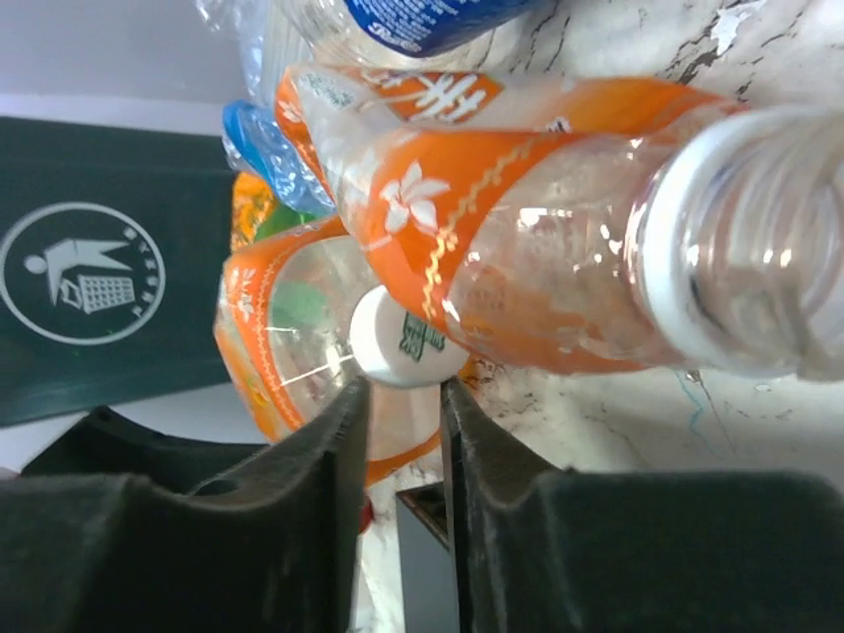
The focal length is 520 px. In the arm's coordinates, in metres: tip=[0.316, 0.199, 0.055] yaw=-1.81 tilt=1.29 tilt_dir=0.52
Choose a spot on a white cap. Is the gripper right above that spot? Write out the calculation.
White cap: at (400, 352)
Spot straight below the gripper: (407, 387)
Error right in the image ≈ 0.013 m
Error up in the image ≈ 0.013 m
Image right, in the arm's axes = (cos(yaw), sin(yaw)) = (cos(-1.81), sin(-1.81)) = (-0.237, -0.972)
Image up, in the arm's axes = (-sin(yaw), cos(yaw)) = (0.972, -0.237)
Move = error right · image right + error up · image up = 0.013 · (-0.237, -0.972) + 0.013 · (0.972, -0.237) = (0.010, -0.016) m
Target = tip + move = (0.316, 0.199) + (0.010, -0.016) = (0.326, 0.183) m
Distance to move = √(0.010² + (-0.016)²) = 0.019 m
Lined up (within 0.02 m)? 0.019 < 0.02, so yes
